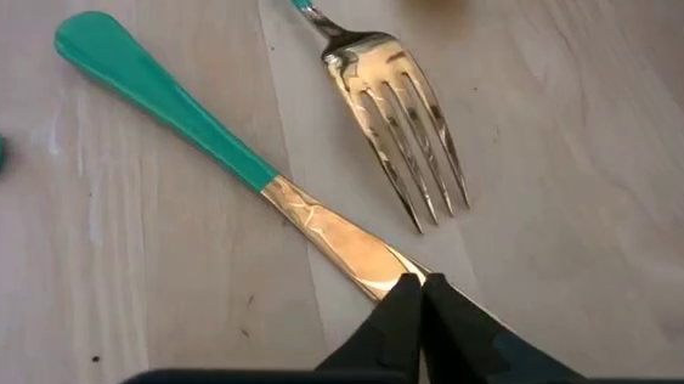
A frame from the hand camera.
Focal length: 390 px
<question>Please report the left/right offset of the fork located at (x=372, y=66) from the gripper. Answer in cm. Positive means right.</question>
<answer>-1.5</answer>
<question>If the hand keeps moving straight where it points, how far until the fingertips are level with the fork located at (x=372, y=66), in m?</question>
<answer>0.052</answer>
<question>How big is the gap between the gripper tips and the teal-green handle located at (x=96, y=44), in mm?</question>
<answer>145</answer>
